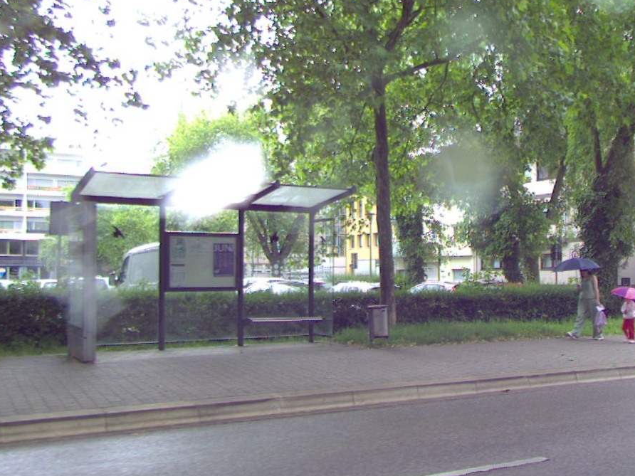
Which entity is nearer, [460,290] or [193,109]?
[460,290]

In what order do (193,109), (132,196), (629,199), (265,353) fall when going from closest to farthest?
1. (265,353)
2. (132,196)
3. (629,199)
4. (193,109)

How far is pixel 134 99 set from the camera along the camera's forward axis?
1364 cm

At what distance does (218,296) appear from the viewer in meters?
15.3

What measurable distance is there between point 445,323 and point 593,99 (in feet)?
17.1

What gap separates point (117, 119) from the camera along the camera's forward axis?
46.2 feet

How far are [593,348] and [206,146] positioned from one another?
32.3m

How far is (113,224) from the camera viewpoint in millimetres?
74684

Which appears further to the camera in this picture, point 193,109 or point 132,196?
point 193,109

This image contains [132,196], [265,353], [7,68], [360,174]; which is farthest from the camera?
[360,174]

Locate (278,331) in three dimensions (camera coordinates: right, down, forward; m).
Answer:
(-0.84, 1.98, 15.48)

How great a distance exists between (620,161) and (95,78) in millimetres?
15000

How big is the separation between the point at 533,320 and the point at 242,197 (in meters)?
7.54

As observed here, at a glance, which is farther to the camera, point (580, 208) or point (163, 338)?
point (580, 208)

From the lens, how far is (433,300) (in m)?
17.9

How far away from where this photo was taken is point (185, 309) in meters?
16.3

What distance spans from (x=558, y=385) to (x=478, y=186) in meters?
16.8

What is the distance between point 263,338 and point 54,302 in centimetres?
397

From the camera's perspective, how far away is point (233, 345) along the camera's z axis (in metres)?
12.3

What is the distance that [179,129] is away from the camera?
41091 millimetres

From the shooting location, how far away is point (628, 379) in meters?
10.2

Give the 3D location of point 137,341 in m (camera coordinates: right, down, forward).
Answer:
(-3.23, 1.80, 12.73)

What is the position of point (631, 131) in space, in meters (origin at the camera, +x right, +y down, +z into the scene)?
(9.43, -3.09, 20.78)
